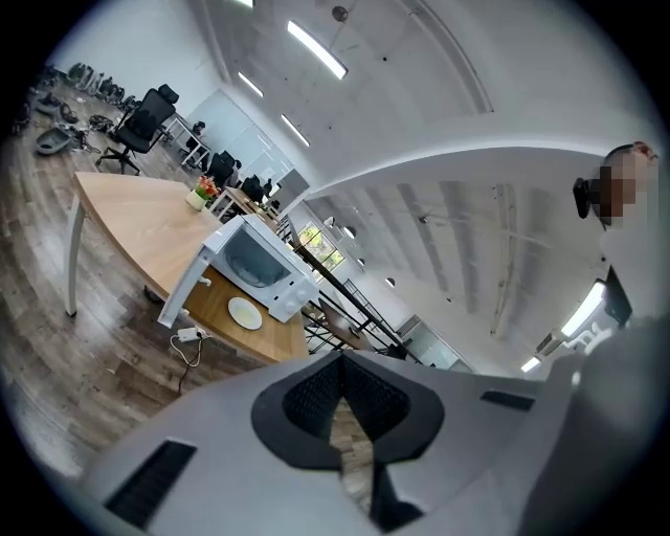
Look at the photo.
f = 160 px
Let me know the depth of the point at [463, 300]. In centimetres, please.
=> Approximately 412.8 cm.
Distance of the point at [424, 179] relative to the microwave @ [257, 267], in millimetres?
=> I'd say 1330 mm.
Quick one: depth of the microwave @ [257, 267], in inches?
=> About 30.6 in.
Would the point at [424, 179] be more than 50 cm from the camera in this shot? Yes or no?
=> yes
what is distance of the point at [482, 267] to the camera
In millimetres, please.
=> 2751 mm from the camera.
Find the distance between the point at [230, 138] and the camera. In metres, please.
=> The camera is 3.327 m from the point at [230, 138].
